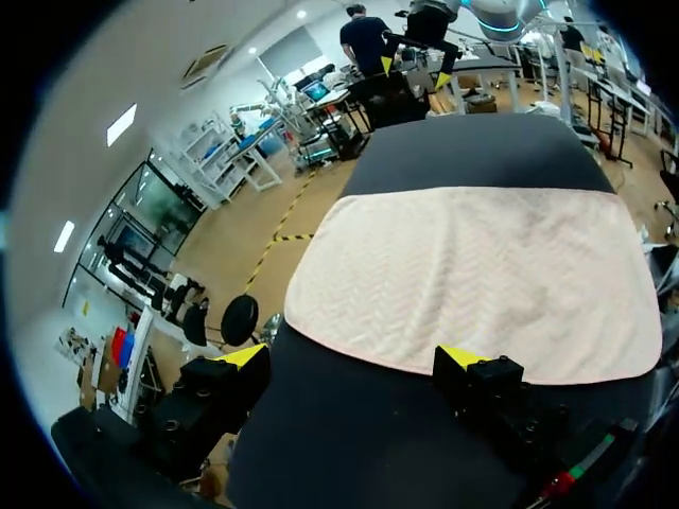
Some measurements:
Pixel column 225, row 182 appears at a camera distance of 3.34 m.
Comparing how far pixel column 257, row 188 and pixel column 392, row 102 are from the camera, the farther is pixel column 257, row 188.
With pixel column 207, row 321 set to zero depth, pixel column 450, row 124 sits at -1.29 m.
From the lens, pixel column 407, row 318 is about 0.29 m away.
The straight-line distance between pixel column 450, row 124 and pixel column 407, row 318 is 0.59 m.
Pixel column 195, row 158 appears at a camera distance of 2.83 m.
